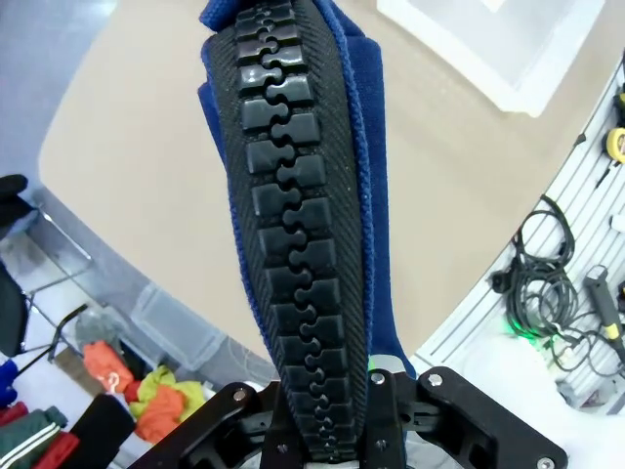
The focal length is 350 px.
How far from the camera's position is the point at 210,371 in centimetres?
146.6

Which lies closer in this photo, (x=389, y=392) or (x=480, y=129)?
(x=389, y=392)

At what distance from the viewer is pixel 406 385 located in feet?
0.343

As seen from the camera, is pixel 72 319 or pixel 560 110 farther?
pixel 72 319

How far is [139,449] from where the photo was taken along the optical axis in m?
1.666

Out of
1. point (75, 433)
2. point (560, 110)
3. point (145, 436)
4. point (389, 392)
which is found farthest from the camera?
point (145, 436)

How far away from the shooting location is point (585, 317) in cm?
55.2

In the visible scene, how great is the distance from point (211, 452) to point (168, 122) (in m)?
0.390

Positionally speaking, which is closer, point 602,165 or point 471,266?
point 471,266

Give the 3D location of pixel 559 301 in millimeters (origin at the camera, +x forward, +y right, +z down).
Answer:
(531, 443, 111)

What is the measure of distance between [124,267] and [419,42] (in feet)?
4.781

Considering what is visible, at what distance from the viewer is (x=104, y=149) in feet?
1.299

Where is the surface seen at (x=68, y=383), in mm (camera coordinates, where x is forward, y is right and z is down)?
(1454, -1306, 761)

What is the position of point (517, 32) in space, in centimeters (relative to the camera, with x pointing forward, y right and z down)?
(33.7, 25.2, -25.9)

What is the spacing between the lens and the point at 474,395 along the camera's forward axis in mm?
92

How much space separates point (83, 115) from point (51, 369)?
5.799 feet

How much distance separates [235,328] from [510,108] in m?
0.430

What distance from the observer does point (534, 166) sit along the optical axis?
1.245ft

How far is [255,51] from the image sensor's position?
54mm

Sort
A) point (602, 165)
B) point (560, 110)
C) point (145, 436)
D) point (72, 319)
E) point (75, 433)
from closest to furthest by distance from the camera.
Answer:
point (560, 110), point (602, 165), point (75, 433), point (145, 436), point (72, 319)

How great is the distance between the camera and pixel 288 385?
72 millimetres

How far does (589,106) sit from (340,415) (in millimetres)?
512

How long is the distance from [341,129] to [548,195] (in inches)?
24.04
